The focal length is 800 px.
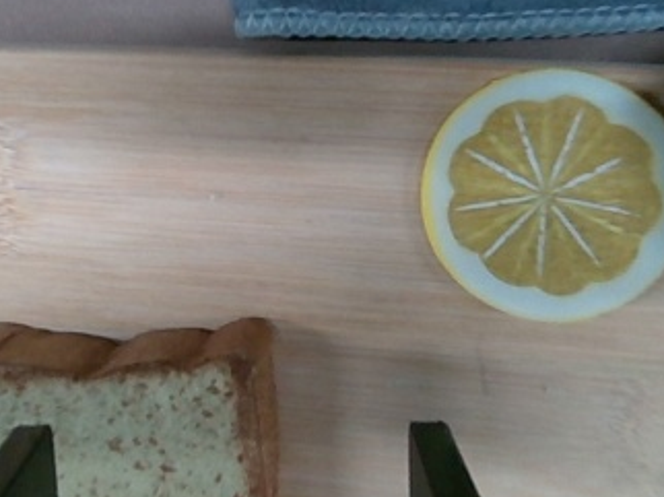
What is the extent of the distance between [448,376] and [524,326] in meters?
0.023

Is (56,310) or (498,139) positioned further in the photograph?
(56,310)

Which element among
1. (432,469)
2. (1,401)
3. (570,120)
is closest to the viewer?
(432,469)

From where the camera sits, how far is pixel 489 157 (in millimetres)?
181

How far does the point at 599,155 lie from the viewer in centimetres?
17.8

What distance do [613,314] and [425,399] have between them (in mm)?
50

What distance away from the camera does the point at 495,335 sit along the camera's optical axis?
199 mm

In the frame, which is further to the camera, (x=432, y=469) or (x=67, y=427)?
(x=67, y=427)

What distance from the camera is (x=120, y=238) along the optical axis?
0.665 ft

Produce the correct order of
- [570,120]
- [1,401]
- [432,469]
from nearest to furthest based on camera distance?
[432,469] < [570,120] < [1,401]

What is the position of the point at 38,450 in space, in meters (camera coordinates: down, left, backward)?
(0.037, 0.054, -0.147)

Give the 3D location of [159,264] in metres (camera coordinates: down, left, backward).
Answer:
(0.004, 0.044, -0.204)

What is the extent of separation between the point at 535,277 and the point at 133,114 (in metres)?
0.103

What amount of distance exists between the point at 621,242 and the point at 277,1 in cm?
9.5

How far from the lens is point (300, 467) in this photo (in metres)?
0.219

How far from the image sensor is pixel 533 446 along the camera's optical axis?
0.680 ft

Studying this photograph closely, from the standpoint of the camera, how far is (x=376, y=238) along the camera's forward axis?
7.65 inches

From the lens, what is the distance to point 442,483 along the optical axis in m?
0.134

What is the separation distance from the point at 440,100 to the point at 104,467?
0.124 m

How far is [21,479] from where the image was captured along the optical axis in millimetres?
138

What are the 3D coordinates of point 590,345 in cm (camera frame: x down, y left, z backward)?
(2.2, -6.1, -19.7)

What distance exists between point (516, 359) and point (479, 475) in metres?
0.033

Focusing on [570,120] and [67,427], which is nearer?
[570,120]
